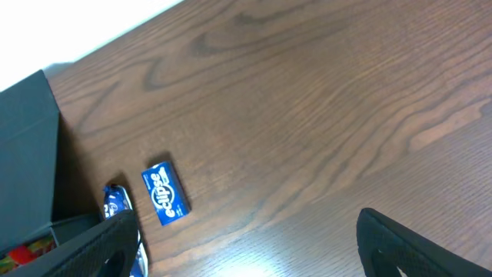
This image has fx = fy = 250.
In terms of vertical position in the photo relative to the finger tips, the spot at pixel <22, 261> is further down.
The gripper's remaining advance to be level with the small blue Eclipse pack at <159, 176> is 209 millimetres.
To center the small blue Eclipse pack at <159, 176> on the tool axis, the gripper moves 114 millimetres left and 115 millimetres down.
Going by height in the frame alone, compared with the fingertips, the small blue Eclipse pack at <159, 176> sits higher.
